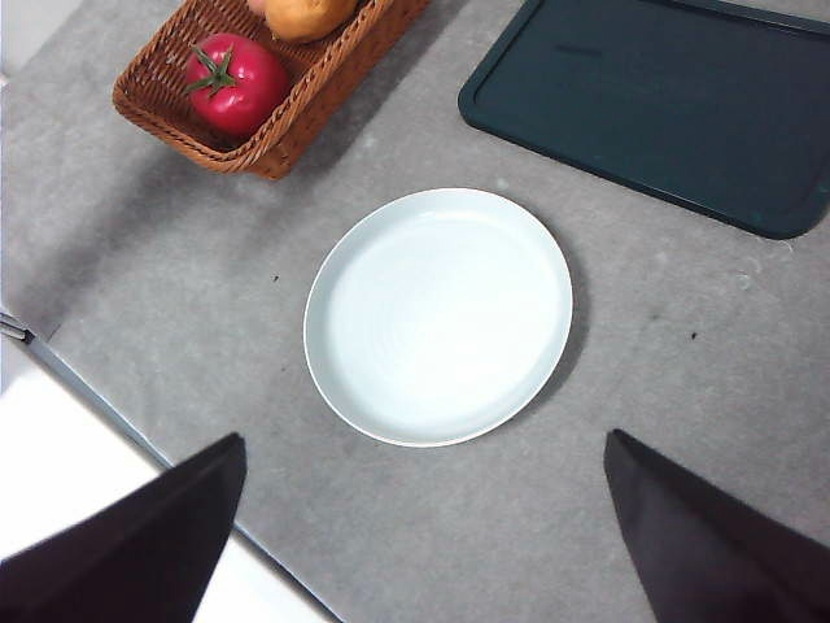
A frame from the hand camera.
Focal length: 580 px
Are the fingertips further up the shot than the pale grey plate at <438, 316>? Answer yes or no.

no

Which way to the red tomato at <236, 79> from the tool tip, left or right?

left

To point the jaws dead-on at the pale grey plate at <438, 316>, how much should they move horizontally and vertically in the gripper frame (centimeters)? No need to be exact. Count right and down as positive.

(1, 8)

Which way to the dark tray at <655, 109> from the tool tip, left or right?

right

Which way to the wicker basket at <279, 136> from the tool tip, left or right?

left

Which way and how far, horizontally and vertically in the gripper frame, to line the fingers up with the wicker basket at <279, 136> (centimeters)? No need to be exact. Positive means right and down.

(-11, -3)

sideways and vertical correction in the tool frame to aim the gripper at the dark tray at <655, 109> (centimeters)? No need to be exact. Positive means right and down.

(16, -5)

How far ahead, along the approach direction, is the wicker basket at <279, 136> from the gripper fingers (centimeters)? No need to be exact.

35

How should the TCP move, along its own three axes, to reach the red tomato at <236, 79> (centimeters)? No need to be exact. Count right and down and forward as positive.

(-15, -7, 38)

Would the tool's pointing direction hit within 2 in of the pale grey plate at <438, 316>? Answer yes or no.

no

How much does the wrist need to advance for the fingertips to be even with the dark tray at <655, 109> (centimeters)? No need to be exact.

33

